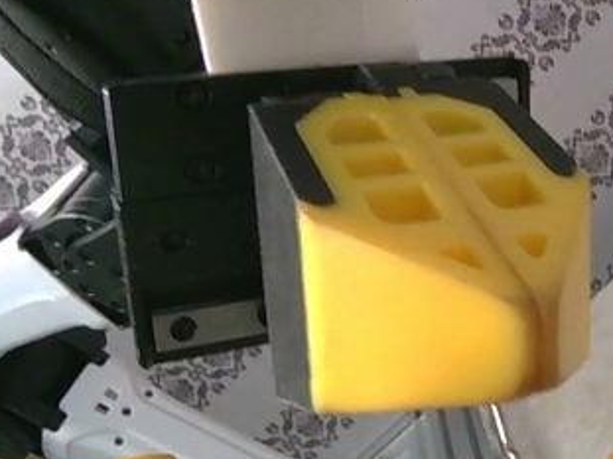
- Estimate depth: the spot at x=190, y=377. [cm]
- Its depth is about 84.3 cm.
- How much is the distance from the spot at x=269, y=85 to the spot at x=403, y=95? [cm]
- approx 3.0 cm
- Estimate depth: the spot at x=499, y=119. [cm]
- I'd estimate 14.2 cm.
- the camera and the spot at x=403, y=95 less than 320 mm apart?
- yes
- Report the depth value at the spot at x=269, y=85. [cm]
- Somewhere near 16.3 cm.
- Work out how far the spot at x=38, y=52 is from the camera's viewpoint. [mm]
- 238 mm or so.
